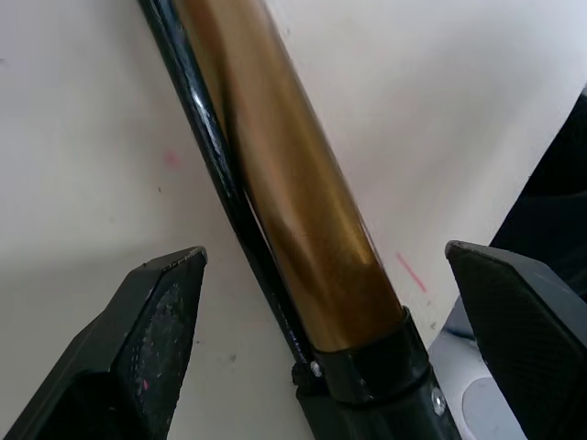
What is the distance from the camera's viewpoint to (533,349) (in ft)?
0.215

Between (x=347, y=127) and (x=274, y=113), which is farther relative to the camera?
(x=347, y=127)

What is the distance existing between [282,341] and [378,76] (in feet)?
0.383

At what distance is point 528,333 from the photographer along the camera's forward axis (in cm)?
6.7

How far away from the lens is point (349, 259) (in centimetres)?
8.7

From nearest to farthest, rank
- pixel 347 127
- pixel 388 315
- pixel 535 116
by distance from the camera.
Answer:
pixel 388 315, pixel 347 127, pixel 535 116

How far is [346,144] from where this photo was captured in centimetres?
14.1

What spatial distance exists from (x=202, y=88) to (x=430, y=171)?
10.8 cm

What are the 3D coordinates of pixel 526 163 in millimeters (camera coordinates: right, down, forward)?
(127, -31, 197)

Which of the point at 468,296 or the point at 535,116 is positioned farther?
the point at 535,116

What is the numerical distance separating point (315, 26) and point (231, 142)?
8.2cm

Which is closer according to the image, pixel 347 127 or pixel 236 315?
pixel 236 315

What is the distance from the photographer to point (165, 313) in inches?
2.82

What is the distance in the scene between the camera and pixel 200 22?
93 millimetres

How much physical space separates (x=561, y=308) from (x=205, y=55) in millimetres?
95

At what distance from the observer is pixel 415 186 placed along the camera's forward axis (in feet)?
0.506

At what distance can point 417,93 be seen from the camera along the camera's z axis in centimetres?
16.6

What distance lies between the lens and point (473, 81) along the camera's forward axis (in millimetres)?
189

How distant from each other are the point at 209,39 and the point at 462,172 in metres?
0.130

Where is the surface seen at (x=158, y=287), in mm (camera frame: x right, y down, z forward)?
(-26, 13, 70)

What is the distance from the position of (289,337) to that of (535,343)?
5.6cm

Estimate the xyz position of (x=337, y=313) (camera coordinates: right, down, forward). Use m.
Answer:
(0.010, 0.022, 0.087)

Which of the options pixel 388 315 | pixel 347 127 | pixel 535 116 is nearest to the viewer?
pixel 388 315
